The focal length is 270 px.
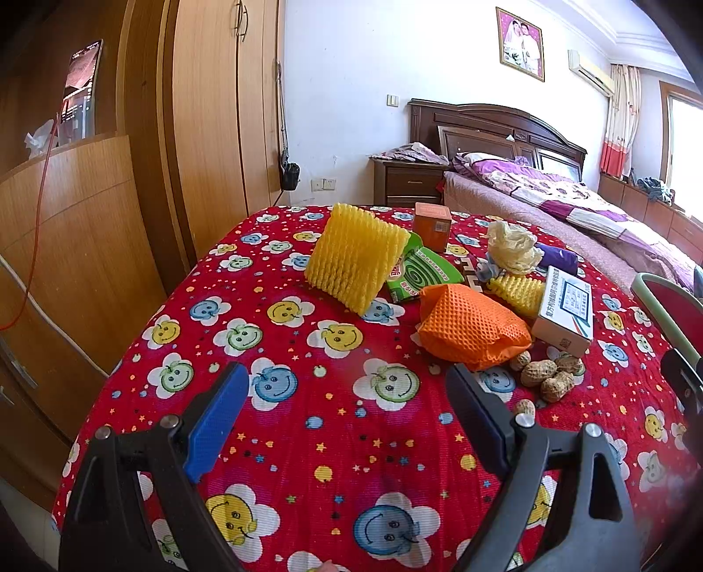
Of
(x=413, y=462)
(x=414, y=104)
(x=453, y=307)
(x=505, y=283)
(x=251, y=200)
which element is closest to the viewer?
(x=413, y=462)

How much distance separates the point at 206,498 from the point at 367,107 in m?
2.08

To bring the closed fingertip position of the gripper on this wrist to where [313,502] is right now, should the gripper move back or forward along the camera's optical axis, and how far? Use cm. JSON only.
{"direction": "back", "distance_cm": 3.5}

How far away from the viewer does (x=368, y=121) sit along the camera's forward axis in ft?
5.45

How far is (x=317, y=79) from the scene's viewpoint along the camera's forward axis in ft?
4.77

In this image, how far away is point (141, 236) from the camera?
0.35m

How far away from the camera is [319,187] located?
6.190 ft

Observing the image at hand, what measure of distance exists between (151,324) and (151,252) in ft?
0.91

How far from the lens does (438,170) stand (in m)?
1.58

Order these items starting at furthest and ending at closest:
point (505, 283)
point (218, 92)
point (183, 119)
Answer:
1. point (218, 92)
2. point (183, 119)
3. point (505, 283)

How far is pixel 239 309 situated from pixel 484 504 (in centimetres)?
22.1

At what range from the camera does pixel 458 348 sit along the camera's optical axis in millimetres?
146

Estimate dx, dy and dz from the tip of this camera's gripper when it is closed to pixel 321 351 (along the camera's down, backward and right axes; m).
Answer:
(0.006, -0.048, -0.018)

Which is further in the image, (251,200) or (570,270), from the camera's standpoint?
(251,200)

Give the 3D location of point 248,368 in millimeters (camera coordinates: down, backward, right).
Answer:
(51, -165, -66)

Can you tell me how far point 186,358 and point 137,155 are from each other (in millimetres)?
379

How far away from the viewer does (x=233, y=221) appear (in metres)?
0.65

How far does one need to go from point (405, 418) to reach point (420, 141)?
2.07 m

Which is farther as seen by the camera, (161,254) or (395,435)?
(161,254)

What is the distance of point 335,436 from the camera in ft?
0.42

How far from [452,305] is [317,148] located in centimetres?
190.0

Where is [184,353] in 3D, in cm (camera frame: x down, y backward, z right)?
(4.6, -17.0, -12.1)

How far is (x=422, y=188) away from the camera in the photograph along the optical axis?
5.370 feet

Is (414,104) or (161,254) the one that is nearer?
(161,254)

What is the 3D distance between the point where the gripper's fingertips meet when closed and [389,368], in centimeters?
4.4

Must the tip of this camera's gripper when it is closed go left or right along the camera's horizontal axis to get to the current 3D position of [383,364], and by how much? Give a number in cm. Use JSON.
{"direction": "right", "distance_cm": 2.3}

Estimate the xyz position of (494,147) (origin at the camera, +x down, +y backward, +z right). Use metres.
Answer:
(-1.137, -1.694, 1.157)
